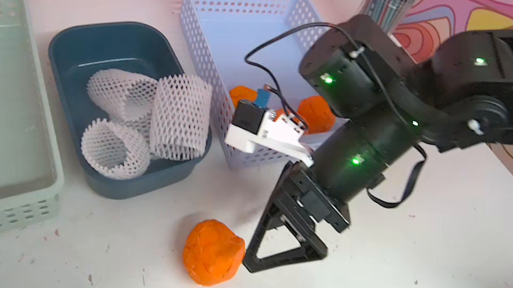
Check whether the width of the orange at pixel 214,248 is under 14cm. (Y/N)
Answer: Y
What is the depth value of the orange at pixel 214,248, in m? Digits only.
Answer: 0.385
